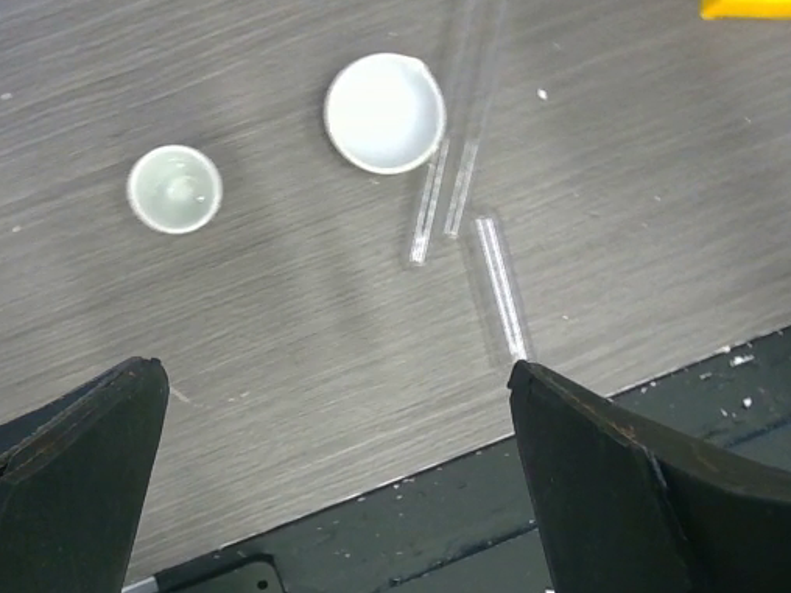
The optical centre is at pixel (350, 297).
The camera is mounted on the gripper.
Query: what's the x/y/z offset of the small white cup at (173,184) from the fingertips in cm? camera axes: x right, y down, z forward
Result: [-9.2, -7.9, 17.9]
